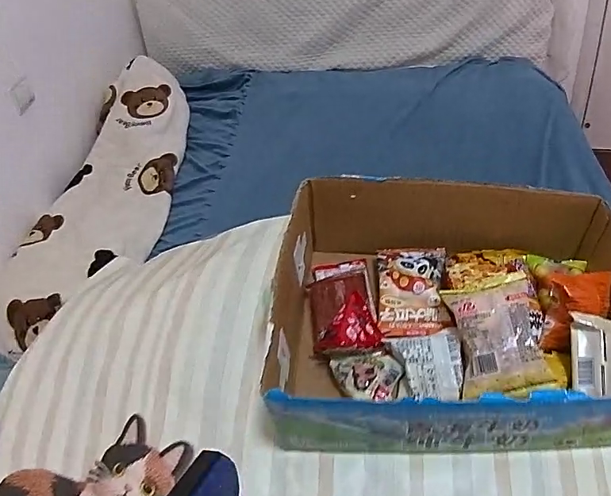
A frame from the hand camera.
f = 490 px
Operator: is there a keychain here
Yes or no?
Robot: No
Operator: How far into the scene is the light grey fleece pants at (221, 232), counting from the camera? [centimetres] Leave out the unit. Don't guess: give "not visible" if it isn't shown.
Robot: not visible
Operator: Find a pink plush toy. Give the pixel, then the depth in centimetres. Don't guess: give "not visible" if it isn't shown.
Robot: not visible
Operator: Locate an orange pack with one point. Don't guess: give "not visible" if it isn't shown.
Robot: (578, 297)
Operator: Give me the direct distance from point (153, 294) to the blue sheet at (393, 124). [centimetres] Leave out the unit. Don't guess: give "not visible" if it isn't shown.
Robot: 94
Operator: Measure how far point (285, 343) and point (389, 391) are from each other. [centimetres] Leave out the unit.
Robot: 10
